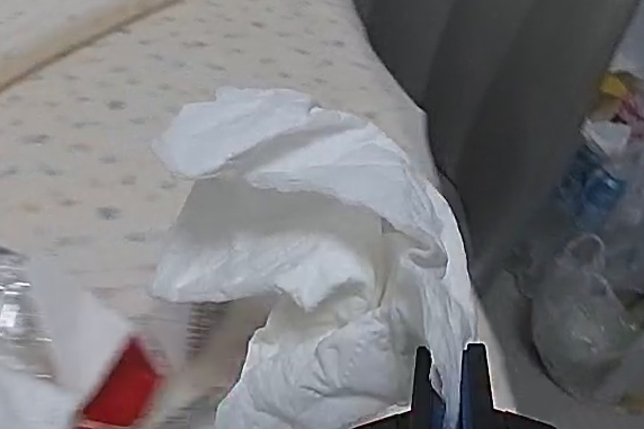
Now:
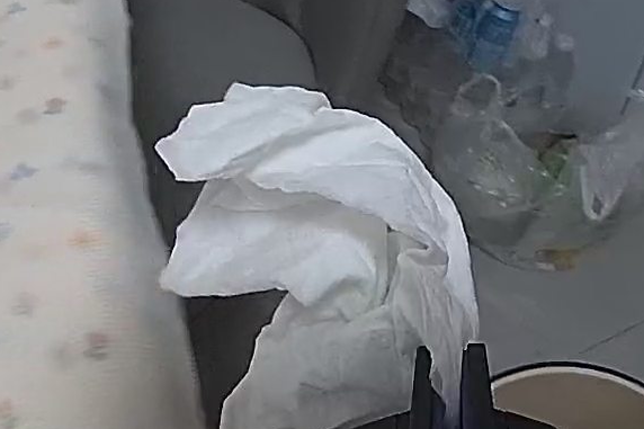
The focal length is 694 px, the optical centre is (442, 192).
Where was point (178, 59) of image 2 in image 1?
hidden
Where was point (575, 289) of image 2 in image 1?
out of view
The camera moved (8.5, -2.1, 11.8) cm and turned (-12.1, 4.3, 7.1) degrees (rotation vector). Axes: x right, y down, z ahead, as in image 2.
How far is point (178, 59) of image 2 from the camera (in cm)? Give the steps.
Match in image 1: hidden, so can't triangulate
Estimated depth ≈ 63.7 cm
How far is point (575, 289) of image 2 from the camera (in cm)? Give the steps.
Match in image 1: out of view, so can't triangulate
Estimated depth ≈ 106.7 cm
